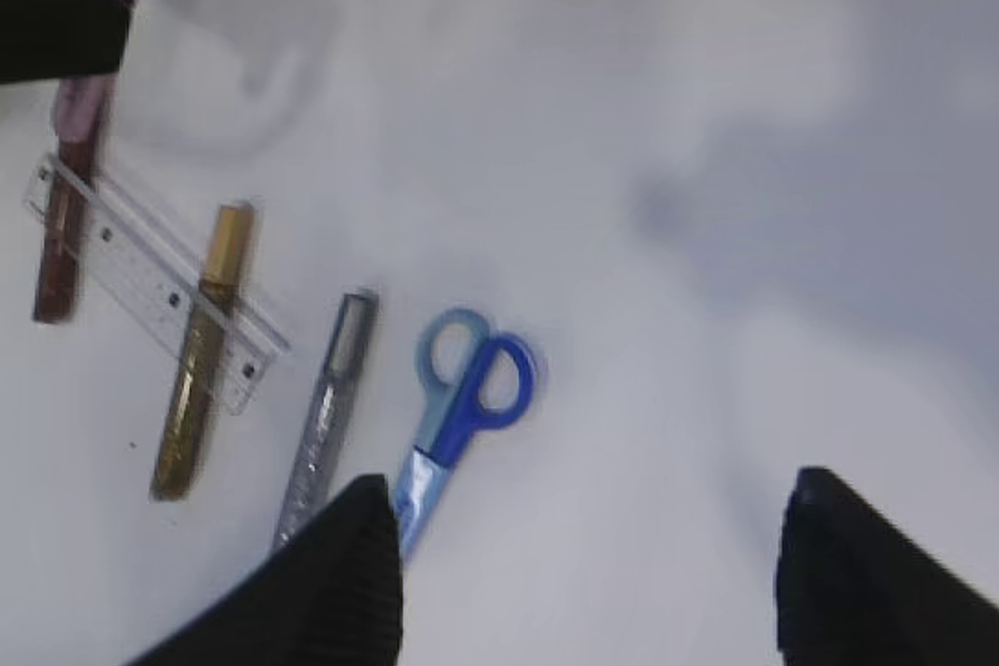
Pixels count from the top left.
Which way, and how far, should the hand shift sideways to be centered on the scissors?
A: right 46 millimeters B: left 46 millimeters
B
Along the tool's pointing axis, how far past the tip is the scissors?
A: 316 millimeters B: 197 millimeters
B
